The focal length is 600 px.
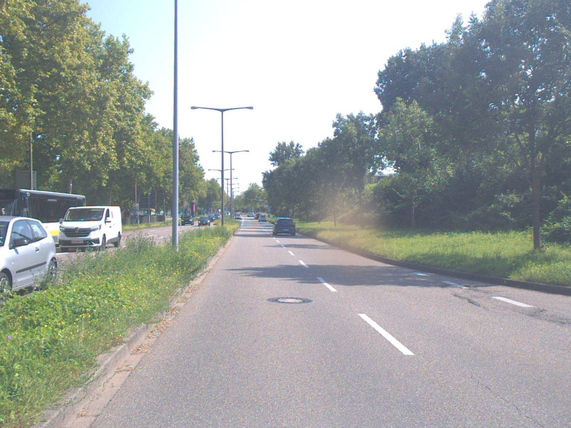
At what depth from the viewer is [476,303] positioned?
11.1 m

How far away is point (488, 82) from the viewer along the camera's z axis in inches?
753

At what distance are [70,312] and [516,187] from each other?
28847mm

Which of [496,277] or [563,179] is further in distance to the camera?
[563,179]

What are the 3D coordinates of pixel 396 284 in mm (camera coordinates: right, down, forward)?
(2585, 1570, 13945)

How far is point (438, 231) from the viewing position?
31.4m

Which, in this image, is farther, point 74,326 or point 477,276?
point 477,276

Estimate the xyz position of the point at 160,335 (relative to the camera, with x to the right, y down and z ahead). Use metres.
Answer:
(-1.58, 1.47, 7.58)

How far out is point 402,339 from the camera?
759 centimetres

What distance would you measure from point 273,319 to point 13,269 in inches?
178

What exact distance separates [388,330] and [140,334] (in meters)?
3.36

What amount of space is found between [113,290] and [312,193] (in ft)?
224

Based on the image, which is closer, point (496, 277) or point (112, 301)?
point (112, 301)

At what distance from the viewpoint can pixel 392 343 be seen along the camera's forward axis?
7.39 m

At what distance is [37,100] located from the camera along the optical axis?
1187 inches

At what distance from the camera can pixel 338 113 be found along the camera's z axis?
1909 inches

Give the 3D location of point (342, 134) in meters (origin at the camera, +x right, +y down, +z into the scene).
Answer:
(4.57, -6.04, 48.15)

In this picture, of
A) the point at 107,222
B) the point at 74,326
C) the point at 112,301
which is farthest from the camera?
the point at 107,222

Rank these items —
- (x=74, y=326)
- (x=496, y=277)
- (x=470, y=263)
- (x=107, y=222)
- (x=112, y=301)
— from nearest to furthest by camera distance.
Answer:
(x=74, y=326) → (x=112, y=301) → (x=496, y=277) → (x=470, y=263) → (x=107, y=222)

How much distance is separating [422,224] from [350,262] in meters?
19.8

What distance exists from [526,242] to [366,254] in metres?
6.29

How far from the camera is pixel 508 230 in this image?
27.1 meters

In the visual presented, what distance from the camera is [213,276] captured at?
50.3 ft
